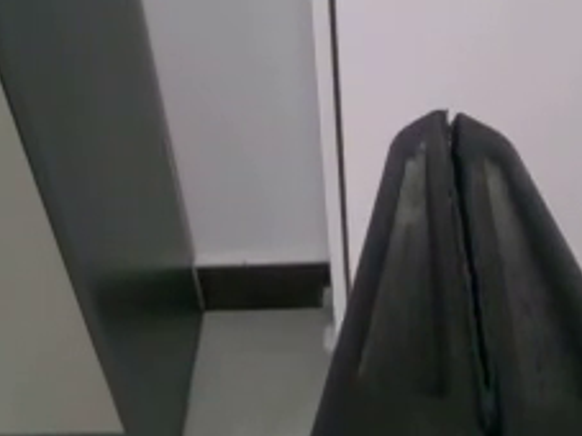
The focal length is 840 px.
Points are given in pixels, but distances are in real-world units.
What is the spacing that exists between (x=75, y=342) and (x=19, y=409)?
107mm

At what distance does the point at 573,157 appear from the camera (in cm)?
52.0

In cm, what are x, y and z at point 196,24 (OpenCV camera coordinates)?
(-8.4, -17.3, 77.4)

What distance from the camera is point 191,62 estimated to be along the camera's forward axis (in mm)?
801

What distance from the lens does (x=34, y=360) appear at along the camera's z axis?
68.1 cm

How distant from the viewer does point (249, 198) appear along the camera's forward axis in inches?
36.09

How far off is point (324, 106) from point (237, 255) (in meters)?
0.492

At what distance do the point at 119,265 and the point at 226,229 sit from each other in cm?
25.9

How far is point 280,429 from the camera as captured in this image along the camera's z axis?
91.0 centimetres

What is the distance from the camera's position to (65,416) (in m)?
0.732

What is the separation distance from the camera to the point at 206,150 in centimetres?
87.3

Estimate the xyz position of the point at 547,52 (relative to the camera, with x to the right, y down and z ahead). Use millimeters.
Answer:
(143, -93, 469)

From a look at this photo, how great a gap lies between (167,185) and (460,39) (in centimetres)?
45.4

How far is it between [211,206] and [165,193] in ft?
0.280

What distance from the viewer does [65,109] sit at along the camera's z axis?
574mm

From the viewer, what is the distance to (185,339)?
92.3 cm

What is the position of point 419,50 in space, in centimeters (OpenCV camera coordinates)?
(7.1, -9.3, 46.9)

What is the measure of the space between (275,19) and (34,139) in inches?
11.82
